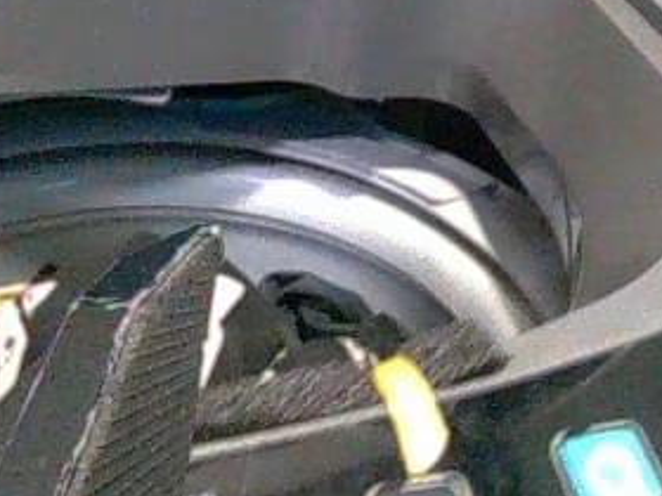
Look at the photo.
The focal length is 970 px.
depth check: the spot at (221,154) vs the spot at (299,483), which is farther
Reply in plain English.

Of the spot at (221,154) and the spot at (299,483), the more remote from the camera is the spot at (221,154).

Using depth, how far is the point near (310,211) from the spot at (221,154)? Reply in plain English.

The direct distance between the point near (310,211) and the spot at (221,154) works out to 5.3 centimeters.

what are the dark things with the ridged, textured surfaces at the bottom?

they look like the gripper's own fingers.

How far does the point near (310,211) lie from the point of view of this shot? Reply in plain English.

From where the picture was taken, the point near (310,211) is about 48.9 centimeters away.

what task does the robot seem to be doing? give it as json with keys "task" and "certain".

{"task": "reaching into or toward a round opening with a shiny rim, maybe to handle something dark inside", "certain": false}

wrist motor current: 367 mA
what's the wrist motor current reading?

the wrist motor current is 367 mA.

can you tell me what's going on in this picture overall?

it's a blurry close-up of a shiny, curved grey rim around a round opening, set in a grey surface. dark ridged gripper fingers reach in from the bottom, and there's something black and crumpled inside the opening. a yellow piece and a bright blue patch show up near the bottom right.

